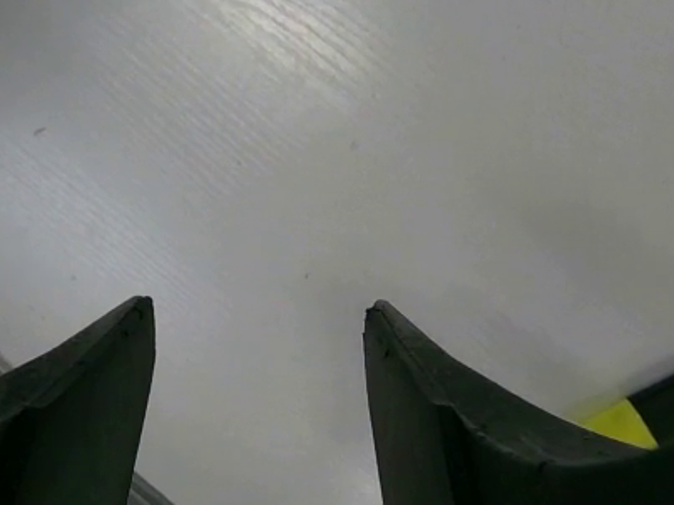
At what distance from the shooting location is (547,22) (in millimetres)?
271

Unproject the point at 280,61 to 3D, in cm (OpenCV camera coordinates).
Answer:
(-2.5, -8.4, 28.5)

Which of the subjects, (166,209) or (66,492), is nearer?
(66,492)

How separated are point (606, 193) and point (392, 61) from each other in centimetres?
10.5

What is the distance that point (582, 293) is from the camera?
289 millimetres

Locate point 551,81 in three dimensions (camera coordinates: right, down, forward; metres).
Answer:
(0.088, -0.071, 0.275)

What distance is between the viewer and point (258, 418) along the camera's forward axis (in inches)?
12.42

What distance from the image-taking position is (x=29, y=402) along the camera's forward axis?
84mm

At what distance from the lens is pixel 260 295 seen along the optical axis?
304 mm

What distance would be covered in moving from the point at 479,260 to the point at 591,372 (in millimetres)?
68

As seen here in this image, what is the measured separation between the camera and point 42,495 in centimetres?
8.2

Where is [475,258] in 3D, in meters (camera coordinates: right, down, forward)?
(0.060, 0.002, 0.291)

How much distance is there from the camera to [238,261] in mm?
303

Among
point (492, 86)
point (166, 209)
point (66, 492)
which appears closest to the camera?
point (66, 492)

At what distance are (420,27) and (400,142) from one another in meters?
0.049

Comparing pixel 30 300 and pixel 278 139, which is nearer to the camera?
pixel 278 139

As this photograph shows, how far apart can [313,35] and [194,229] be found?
102mm

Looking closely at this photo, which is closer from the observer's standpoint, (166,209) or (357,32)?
(357,32)

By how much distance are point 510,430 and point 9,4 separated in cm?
30.8

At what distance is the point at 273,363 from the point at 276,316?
2.3cm

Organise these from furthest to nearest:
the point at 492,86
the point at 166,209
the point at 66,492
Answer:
the point at 166,209, the point at 492,86, the point at 66,492

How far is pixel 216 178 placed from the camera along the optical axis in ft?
0.973

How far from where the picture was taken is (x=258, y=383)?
312mm
